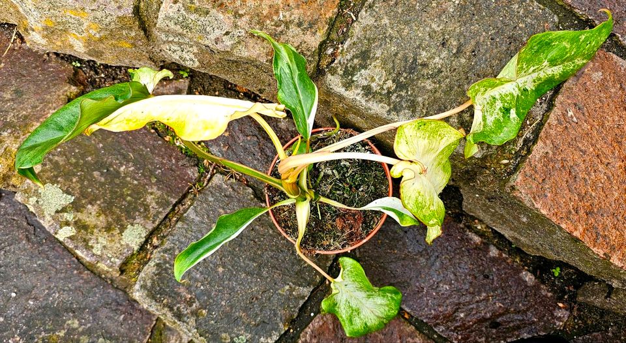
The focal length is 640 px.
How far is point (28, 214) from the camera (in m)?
0.761
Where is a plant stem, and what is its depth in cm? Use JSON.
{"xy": [389, 127], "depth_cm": 56.1}
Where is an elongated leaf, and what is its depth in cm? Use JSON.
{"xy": [185, 115], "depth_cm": 51.8}
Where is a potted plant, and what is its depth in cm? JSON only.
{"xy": [293, 165], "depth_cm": 56.5}
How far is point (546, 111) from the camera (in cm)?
66.2
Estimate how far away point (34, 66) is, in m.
0.764
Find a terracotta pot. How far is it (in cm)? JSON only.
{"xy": [377, 225], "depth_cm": 71.7}
